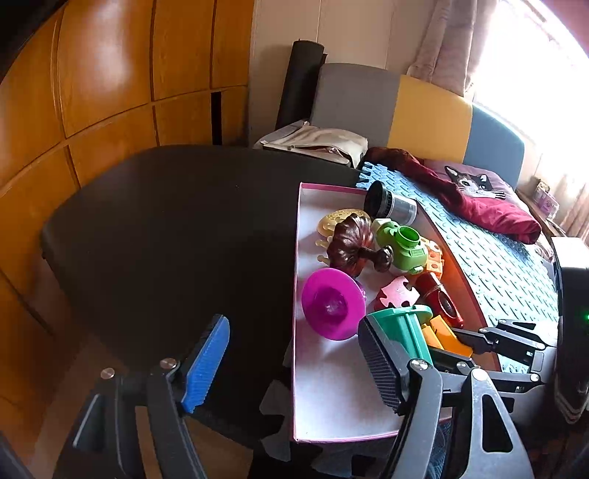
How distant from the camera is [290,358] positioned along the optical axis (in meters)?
0.171

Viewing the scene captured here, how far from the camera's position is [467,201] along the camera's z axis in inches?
13.60

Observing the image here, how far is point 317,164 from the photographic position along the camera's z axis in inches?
18.92

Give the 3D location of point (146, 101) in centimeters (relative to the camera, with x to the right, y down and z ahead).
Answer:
(-54.7, -58.6, 56.2)

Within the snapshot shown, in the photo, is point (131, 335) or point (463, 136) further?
point (463, 136)

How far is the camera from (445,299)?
18.2 centimetres

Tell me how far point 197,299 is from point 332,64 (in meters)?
1.166

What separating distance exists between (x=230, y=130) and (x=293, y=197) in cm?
107.7

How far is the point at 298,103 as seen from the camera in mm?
958

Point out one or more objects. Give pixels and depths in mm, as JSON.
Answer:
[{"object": "beige bag", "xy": [317, 141], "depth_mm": 648}, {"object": "dark table", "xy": [165, 221], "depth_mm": 303}]

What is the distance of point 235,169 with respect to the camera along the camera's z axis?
0.443 meters

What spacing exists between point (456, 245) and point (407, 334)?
244 mm

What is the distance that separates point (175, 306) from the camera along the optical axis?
0.656 feet

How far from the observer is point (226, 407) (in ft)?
0.450

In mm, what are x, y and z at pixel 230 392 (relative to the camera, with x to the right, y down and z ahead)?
(-47, 104, 146)

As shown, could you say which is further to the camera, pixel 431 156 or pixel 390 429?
pixel 431 156

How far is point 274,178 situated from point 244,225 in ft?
0.510

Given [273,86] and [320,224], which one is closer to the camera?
[320,224]
